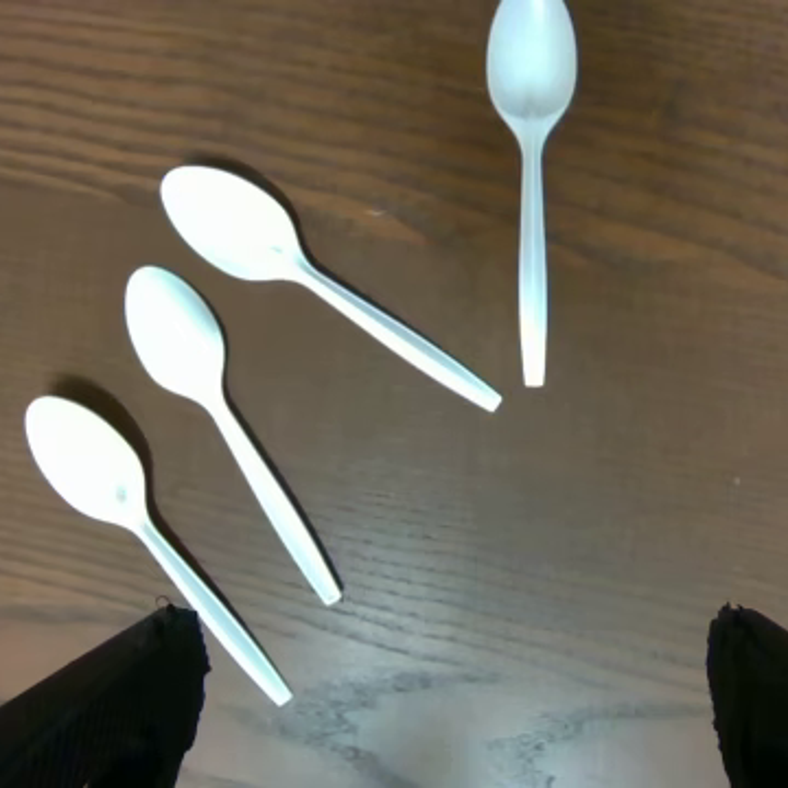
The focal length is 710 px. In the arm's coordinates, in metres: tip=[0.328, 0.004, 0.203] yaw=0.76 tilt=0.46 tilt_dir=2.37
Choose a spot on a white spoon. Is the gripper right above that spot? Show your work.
White spoon: at (532, 51)
Going straight down, the gripper lands at: (455, 475)
Offset right in the picture ≈ 0.031 m
Offset up in the picture ≈ 0.176 m
Picture right, in the arm's axes = (cos(yaw), sin(yaw)) = (cos(0.76), sin(0.76)) = (0.725, 0.689)
Picture up, in the arm's axes = (-sin(yaw), cos(yaw)) = (-0.689, 0.725)
Move = offset right × picture right + offset up × picture up = 0.031 × (0.725, 0.689) + 0.176 × (-0.689, 0.725) = (-0.099, 0.149) m
Goal = tip + move = (0.328, 0.004) + (-0.099, 0.149) = (0.229, 0.153) m
Distance to move = √((-0.099)² + 0.149²) = 0.179 m
Lined up (within 0.02 m)? 0.179 ≥ 0.02, so no
